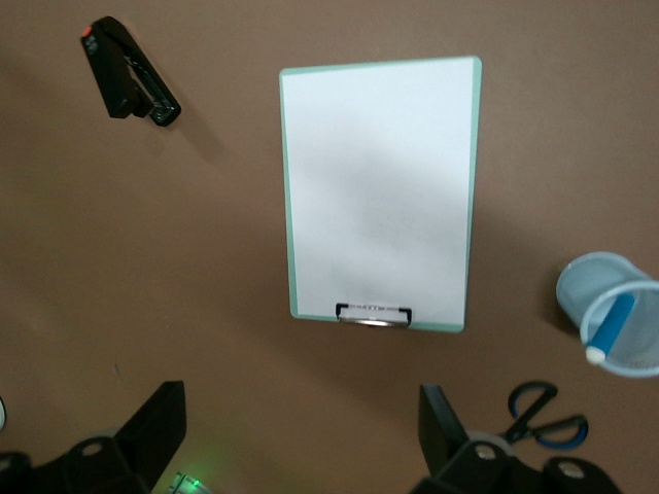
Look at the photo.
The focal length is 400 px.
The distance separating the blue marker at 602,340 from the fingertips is 316 millimetres.
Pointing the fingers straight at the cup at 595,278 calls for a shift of 266 millimetres to the right and 6 millimetres up.
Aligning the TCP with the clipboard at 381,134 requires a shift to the right.
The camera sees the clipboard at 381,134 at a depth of 450 millimetres.
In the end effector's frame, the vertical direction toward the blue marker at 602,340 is down.
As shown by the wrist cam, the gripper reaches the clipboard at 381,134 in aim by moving up.
